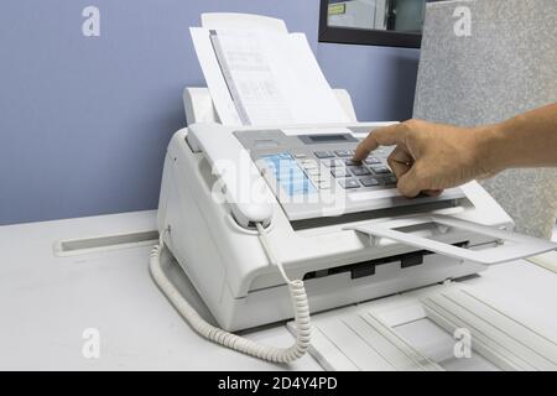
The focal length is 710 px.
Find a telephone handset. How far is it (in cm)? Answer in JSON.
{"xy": [234, 173], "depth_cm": 86.2}
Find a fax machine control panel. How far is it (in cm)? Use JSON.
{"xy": [326, 173], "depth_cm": 92.1}
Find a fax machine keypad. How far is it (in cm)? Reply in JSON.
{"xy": [345, 170], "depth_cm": 94.2}
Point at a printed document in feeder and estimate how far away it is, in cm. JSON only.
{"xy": [265, 78], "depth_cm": 109.4}
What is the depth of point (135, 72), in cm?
116.8
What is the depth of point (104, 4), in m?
1.12
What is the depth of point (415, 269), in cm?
94.3
